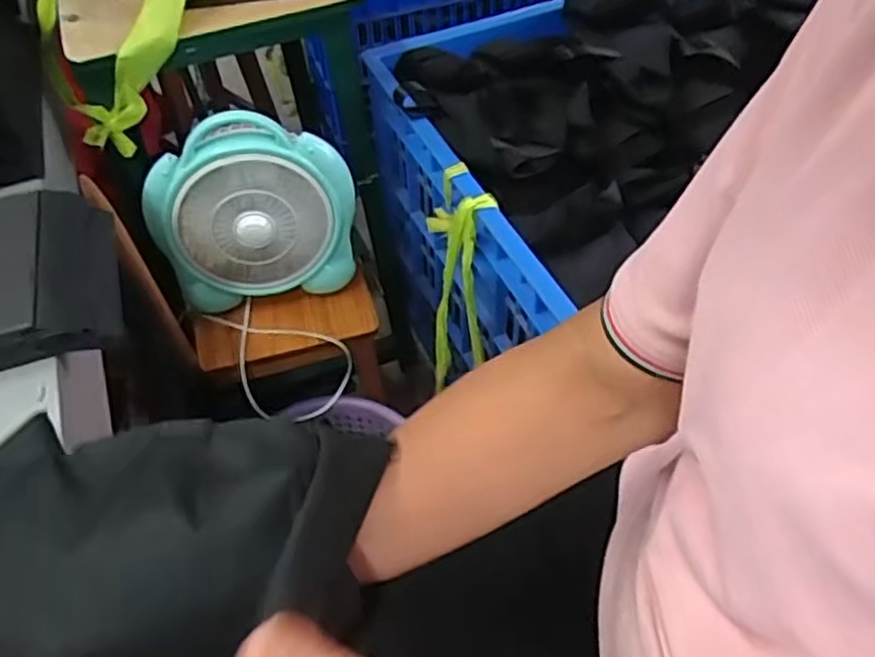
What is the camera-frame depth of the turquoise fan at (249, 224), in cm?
86.9
